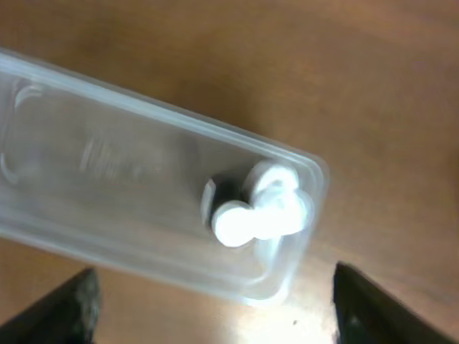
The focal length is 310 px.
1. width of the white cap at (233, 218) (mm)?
about 31mm
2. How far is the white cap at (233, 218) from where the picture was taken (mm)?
about 233mm
